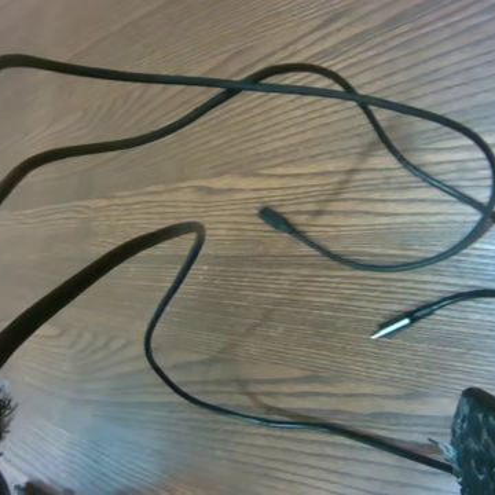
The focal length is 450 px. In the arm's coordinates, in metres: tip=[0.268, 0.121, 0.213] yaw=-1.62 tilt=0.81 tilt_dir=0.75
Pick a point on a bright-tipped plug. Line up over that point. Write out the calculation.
Bright-tipped plug: pixel (389, 327)
Spot straight below the gripper: (460, 332)
Offset right in the image ≈ -0.044 m
Offset up in the image ≈ 0.001 m
Image right, in the arm's axes = (cos(yaw), sin(yaw)) = (cos(-1.62), sin(-1.62)) = (-0.049, -0.999)
Image up, in the arm's axes = (-sin(yaw), cos(yaw)) = (0.999, -0.049)
Move = offset right · image right + offset up · image up = -0.044 · (-0.049, -0.999) + 0.001 · (0.999, -0.049) = (0.003, 0.044) m
Goal = tip + move = (0.268, 0.121) + (0.003, 0.044) = (0.271, 0.165) m
Length of the move = √(0.003² + 0.044²) = 0.044 m
Lined up already (within 0.02 m)? 0.044 ≥ 0.02, so no
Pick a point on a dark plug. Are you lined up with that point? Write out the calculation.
Dark plug: pixel (270, 216)
Spot straight below the gripper: (460, 332)
Offset right in the image ≈ -0.146 m
Offset up in the image ≈ 0.088 m
Image right, in the arm's axes = (cos(yaw), sin(yaw)) = (cos(-1.62), sin(-1.62)) = (-0.049, -0.999)
Image up, in the arm's axes = (-sin(yaw), cos(yaw)) = (0.999, -0.049)
Move = offset right · image right + offset up · image up = -0.146 · (-0.049, -0.999) + 0.088 · (0.999, -0.049) = (0.095, 0.142) m
Goal = tip + move = (0.268, 0.121) + (0.095, 0.142) = (0.363, 0.263) m
Length of the move = √(0.095² + 0.142²) = 0.171 m
Lined up (within 0.02 m)? 0.171 ≥ 0.02, so no
